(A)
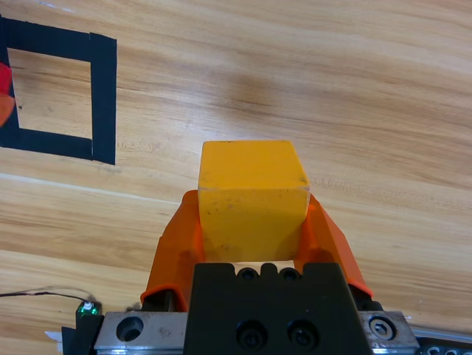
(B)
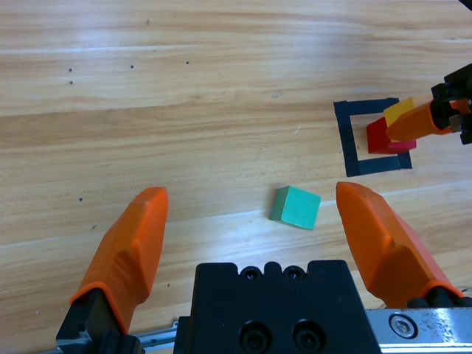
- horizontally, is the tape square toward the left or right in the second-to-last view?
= left
